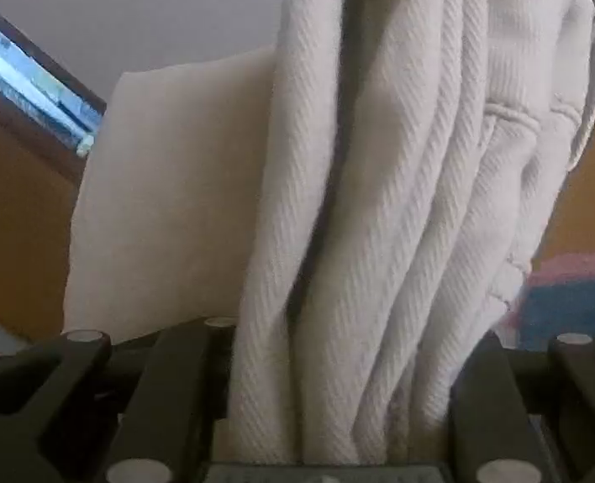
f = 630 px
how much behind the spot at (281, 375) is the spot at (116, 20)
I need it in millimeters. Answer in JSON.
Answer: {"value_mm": 1307}
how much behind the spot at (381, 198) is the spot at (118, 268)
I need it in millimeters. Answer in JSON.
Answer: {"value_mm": 38}
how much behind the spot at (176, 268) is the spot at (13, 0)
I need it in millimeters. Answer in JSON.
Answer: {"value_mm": 1345}
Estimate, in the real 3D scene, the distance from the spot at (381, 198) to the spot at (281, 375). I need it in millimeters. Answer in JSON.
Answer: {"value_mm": 27}
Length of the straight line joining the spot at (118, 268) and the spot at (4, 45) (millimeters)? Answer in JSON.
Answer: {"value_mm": 1853}
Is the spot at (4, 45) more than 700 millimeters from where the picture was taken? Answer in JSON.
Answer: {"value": true}
